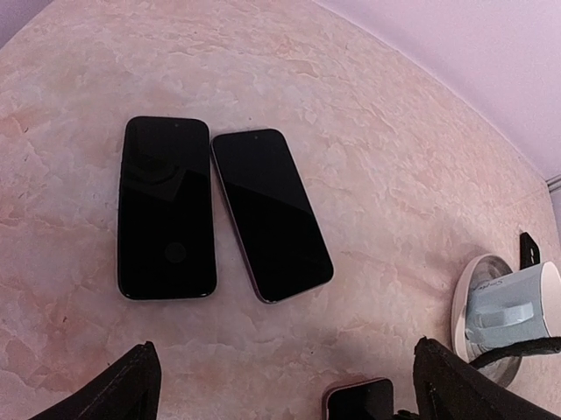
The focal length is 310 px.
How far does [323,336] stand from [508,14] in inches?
23.59

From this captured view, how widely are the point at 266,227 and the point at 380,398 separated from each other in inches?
7.19

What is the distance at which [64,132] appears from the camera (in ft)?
0.683

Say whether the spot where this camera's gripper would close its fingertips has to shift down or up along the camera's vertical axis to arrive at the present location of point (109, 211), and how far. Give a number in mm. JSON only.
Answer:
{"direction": "up", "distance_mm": 50}

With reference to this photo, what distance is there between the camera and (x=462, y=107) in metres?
0.519

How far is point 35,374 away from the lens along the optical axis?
14.2cm

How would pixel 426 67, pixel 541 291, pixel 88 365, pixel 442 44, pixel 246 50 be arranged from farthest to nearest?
pixel 426 67 → pixel 442 44 → pixel 246 50 → pixel 541 291 → pixel 88 365

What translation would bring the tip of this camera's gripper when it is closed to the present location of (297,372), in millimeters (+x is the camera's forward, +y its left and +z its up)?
(126, -11, -76)

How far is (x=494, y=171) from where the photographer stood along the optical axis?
0.486 m

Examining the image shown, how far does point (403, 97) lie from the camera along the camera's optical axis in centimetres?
42.3

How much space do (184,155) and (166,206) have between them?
0.151ft

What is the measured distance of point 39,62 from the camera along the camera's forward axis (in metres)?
0.214

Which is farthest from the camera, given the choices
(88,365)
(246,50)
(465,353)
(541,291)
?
(246,50)

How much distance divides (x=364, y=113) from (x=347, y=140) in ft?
0.202

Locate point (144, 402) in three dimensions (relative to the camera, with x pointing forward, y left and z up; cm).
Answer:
(8.1, 4.5, -6.3)

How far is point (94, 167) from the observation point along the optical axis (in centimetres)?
21.1

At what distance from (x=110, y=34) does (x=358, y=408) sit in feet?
1.421

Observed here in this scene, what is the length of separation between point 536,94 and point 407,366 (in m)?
0.632

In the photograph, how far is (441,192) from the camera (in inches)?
14.82

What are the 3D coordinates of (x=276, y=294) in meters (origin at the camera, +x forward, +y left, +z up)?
(0.230, 0.004, -0.064)

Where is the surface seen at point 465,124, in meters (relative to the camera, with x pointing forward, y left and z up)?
(0.493, -0.342, 0.161)

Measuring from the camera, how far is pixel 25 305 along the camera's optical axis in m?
0.156

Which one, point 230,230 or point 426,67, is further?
point 426,67

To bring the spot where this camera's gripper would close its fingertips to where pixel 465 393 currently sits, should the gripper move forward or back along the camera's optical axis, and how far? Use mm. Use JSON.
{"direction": "back", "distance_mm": 35}

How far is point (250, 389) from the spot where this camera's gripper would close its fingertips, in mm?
137

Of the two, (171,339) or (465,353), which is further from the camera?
(465,353)

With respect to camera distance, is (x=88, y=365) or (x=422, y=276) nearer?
(x=88, y=365)
